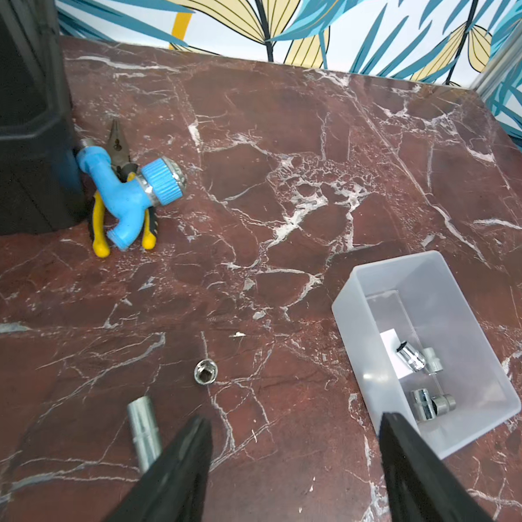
Query: From the camera's view, which way, left or right, would the gripper need to slide to meet the long socket located at (x=144, y=434)?
Result: Left.
Query: If you guide a person sharing the camera's view toward the long socket located at (x=144, y=434) by clock directions, with 12 straight ahead, is it closer to 9 o'clock or 3 o'clock?
Result: 9 o'clock.
